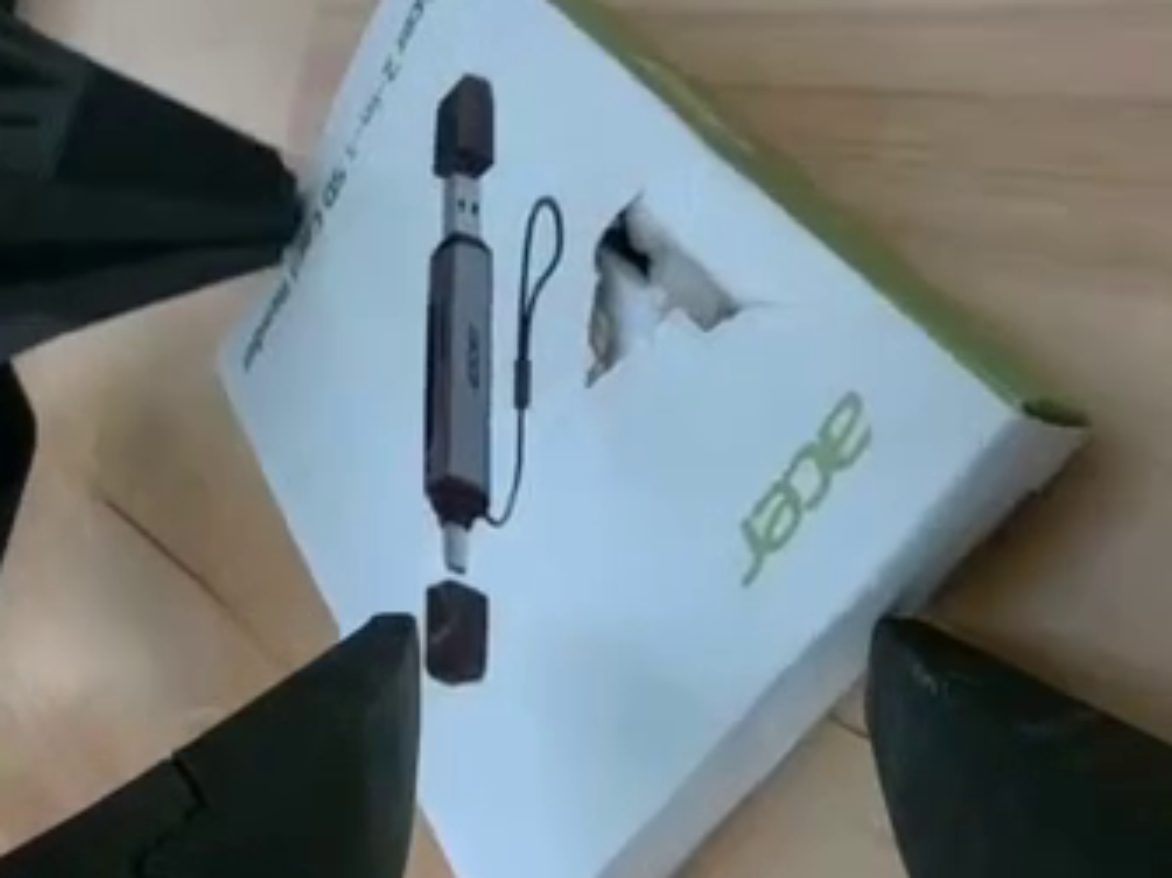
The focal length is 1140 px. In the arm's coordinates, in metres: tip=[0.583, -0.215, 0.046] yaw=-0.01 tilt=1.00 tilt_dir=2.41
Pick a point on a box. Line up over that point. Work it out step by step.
Box: at (781, 439)
Where the gripper would land: (649, 668)
Offset right in the image ≈ 0.018 m
Offset up in the image ≈ 0.019 m
Image right, in the arm's axes = (cos(yaw), sin(yaw)) = (cos(-0.01), sin(-0.01)) = (1.000, -0.010)
Image up, in the arm's axes = (-sin(yaw), cos(yaw)) = (0.010, 1.000)
Move = offset right × image right + offset up × image up = 0.018 × (1.000, -0.010) + 0.019 × (0.010, 1.000) = (0.018, 0.019) m
Target = tip + move = (0.583, -0.215) + (0.018, 0.019) = (0.601, -0.196) m
Distance to move = √(0.018² + 0.019²) = 0.026 m
Lined up before moving (within 0.02 m)? 0.026 ≥ 0.02, so no
